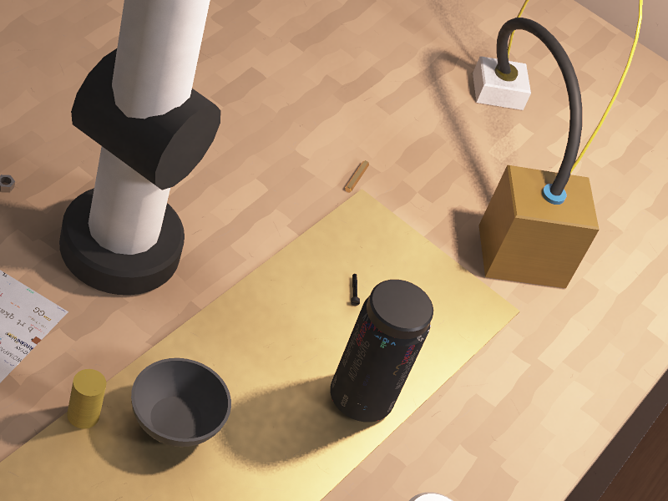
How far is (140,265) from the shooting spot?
4.573 ft

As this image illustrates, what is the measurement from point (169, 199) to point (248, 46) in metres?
0.268

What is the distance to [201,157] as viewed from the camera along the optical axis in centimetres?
133.9

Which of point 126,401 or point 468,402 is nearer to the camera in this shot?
point 126,401

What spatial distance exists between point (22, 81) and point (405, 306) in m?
0.536

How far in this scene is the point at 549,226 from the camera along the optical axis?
148.0 cm

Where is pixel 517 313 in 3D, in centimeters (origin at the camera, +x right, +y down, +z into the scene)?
(19.0, 6.5, 151.5)

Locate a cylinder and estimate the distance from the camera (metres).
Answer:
(86,398), 1.265 metres

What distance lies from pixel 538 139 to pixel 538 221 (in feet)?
0.830

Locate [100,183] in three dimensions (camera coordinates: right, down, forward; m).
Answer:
(-0.215, -0.062, 1.349)

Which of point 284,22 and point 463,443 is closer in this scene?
point 463,443

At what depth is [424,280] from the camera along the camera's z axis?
4.965ft

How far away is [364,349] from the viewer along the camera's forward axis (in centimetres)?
130.3

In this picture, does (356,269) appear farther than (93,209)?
Yes

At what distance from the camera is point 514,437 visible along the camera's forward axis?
141.3 centimetres

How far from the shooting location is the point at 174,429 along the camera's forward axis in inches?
51.86

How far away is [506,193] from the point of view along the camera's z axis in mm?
1506

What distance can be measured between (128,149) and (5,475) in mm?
300
